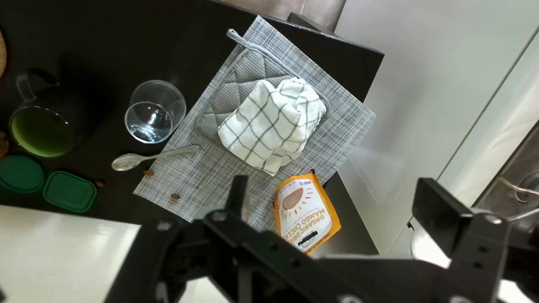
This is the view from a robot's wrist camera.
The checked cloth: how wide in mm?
around 185 mm

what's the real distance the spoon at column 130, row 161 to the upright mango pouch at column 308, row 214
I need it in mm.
around 363 mm

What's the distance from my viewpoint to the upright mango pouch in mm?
around 580 mm

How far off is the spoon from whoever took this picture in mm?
around 611 mm

